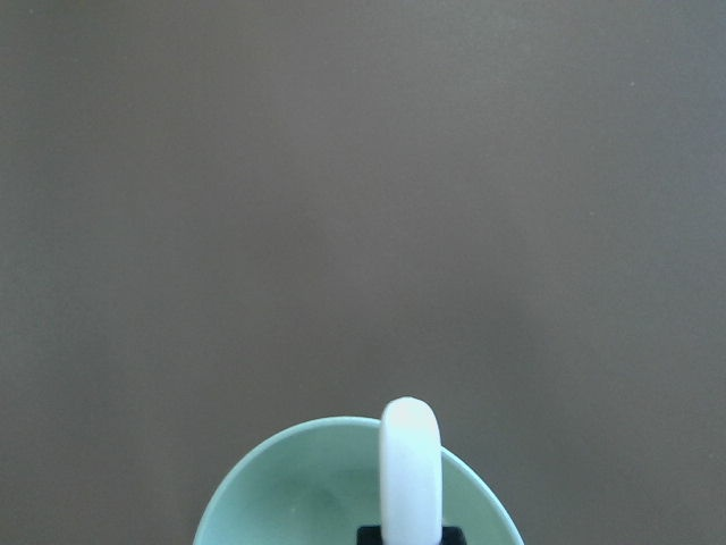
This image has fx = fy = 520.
farther one between point (24, 441) and point (3, 63)	Point (3, 63).
point (327, 128) camera range	0.289 meters.
estimated depth of point (138, 469)	0.282 meters.
real distance point (138, 469) to point (484, 125)	0.258 meters.
distance from camera to point (484, 125)	0.268 meters.
point (78, 523) minus point (509, 443) depth	0.045 meters.
point (327, 128) to point (24, 441) straight line	0.250 meters.
